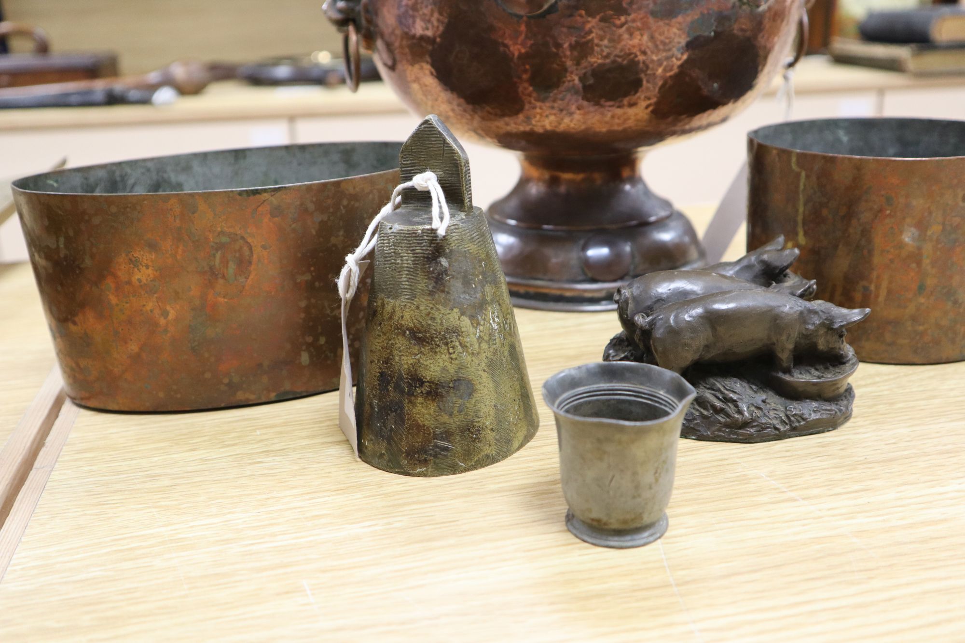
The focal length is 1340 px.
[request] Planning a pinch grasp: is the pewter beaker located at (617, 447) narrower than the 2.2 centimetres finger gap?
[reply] No.
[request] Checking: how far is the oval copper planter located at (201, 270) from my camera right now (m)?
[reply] Approximately 0.661 metres.
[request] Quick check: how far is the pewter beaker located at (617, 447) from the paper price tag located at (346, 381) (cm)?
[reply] Approximately 15.4 centimetres.
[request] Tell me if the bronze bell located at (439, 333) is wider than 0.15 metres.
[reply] No.
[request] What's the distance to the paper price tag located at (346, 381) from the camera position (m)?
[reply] Approximately 0.637 metres.
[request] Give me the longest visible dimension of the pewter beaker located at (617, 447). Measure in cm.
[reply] Approximately 7.6 centimetres.
